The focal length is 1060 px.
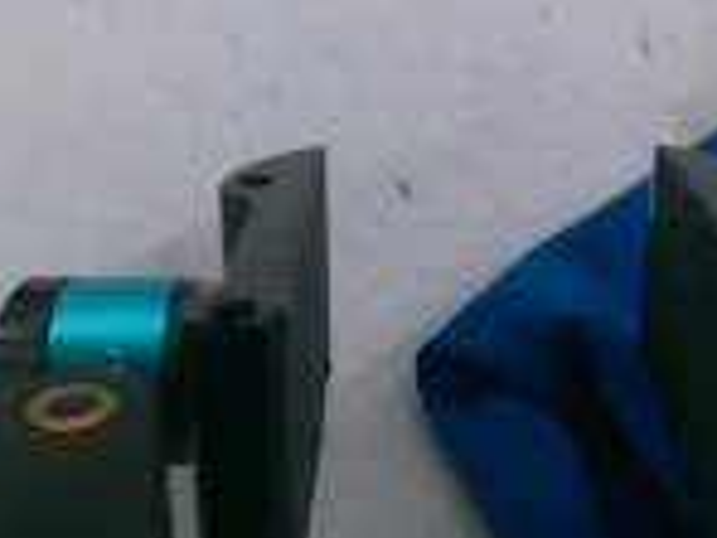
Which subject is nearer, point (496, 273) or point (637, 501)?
point (637, 501)

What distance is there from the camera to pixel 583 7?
136 mm

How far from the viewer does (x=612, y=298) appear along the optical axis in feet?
0.361

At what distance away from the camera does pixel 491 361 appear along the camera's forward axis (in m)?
0.115

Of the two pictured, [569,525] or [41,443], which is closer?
[41,443]

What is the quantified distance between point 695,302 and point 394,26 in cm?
6.0

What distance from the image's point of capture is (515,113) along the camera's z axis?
129 mm

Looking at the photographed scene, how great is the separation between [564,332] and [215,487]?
42 mm

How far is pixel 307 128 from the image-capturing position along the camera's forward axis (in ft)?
0.415

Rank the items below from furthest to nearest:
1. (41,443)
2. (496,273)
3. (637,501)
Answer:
(496,273) > (637,501) > (41,443)

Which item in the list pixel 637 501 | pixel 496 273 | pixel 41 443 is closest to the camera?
pixel 41 443

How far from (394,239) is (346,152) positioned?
1.3cm

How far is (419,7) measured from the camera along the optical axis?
135 millimetres

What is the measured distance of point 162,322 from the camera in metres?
0.084

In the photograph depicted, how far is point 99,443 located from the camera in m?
0.069

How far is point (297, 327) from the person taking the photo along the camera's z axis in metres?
0.080

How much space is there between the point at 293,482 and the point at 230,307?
0.015 m

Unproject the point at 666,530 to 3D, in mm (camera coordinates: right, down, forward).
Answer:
(29, 25, 99)

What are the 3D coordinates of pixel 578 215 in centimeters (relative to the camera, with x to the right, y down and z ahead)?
(2.6, -0.6, 12.4)

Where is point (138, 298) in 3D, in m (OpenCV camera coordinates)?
(-0.018, 0.002, 0.086)

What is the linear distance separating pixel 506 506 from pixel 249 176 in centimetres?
4.4

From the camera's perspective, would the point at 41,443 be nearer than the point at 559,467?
Yes

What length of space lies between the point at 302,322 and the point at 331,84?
53 millimetres
